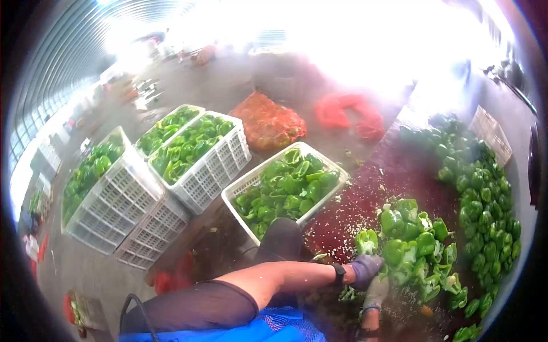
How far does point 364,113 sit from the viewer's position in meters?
1.39

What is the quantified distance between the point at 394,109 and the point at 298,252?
65.22 inches

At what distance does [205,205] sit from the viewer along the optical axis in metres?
0.86

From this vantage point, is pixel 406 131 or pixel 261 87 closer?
pixel 406 131

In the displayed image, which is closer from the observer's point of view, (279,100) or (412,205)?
(412,205)

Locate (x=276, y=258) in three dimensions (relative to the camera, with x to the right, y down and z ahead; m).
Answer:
(0.001, 0.258, 0.437)

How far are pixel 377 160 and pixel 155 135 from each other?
1.26 metres

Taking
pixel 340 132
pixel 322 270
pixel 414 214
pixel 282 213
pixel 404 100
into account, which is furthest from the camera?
pixel 404 100

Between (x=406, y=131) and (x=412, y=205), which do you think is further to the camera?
(x=406, y=131)

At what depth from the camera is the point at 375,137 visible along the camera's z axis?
4.106 feet

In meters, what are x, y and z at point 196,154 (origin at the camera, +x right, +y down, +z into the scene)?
(-0.374, -0.051, 0.766)

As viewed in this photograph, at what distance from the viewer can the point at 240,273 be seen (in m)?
0.25

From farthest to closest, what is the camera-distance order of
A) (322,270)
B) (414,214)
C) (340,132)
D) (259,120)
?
(340,132) > (259,120) > (414,214) > (322,270)

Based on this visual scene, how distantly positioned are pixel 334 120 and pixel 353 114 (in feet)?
0.61

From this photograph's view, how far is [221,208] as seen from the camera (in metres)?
0.95

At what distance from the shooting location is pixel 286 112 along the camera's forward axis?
125.3 cm

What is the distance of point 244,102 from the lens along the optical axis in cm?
145.9

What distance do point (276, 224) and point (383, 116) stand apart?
1.47 meters

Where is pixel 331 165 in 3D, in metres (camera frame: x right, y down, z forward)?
(0.276, 0.002, 0.839)

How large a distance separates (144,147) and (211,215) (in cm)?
58.2

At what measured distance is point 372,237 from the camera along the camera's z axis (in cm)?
46.6

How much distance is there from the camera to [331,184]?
0.76 m

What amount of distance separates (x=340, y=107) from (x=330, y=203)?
1176 millimetres
